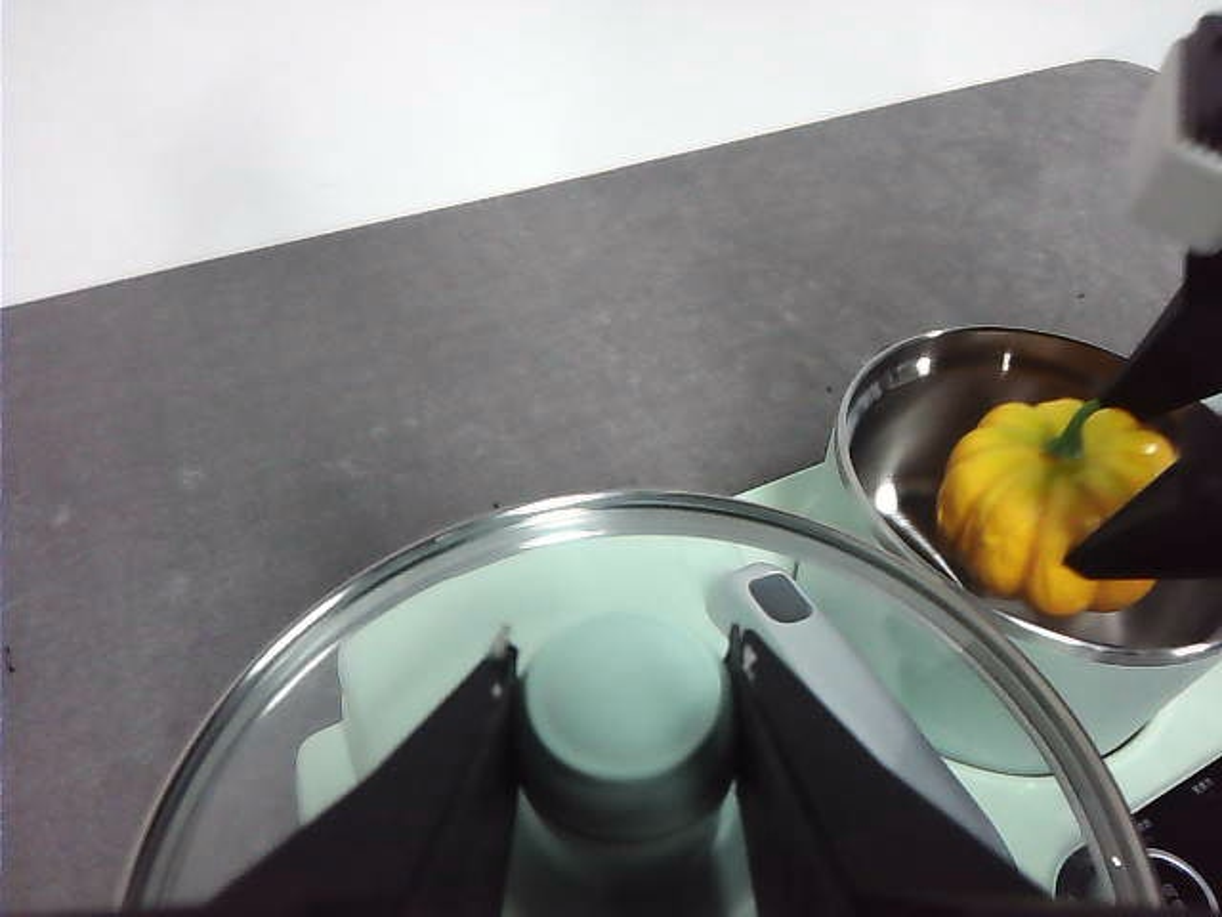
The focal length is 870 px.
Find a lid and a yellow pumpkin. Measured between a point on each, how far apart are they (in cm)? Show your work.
Lid: at (545, 574), depth ≈ 17.9 cm
Yellow pumpkin: at (1041, 472), depth ≈ 29.0 cm
Gap in the image plane ≈ 15.6 cm
Depth gap = 29.0 − 17.9 = 11.1 cm
Distance = √(gap in the image plane² + depth gap²) = √(15.6² + 11.1²) = 19.1 cm
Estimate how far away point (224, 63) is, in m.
0.517
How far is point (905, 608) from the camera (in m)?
0.167
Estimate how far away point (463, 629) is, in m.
0.174
